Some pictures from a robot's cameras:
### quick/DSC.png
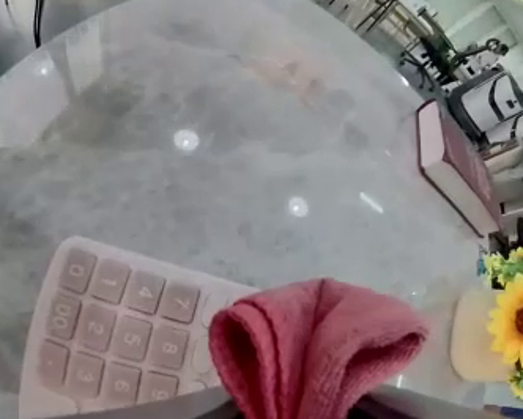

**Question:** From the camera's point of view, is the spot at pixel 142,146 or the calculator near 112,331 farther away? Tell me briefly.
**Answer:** The spot at pixel 142,146.

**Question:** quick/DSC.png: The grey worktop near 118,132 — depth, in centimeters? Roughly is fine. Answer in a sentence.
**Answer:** The grey worktop near 118,132 sits about 15 centimeters away.

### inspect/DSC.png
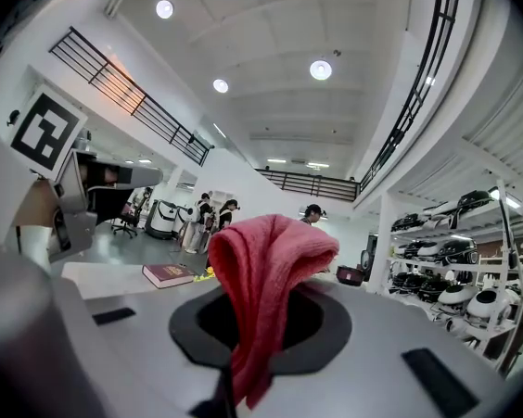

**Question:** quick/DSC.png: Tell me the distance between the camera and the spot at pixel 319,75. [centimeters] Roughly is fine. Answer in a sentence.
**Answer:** I'd estimate 27 centimeters.

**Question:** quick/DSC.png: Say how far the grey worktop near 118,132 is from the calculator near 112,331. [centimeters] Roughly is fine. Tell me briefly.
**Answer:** Looks like 12 centimeters.

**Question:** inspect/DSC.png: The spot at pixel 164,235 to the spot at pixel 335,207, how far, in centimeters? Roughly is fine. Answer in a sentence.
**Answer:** The distance is about 552 centimeters.

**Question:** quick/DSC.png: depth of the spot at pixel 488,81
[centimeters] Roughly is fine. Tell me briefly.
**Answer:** Roughly 219 centimeters from the viewpoint.

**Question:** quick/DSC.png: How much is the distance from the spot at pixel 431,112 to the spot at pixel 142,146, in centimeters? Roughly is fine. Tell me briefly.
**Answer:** About 40 centimeters apart.

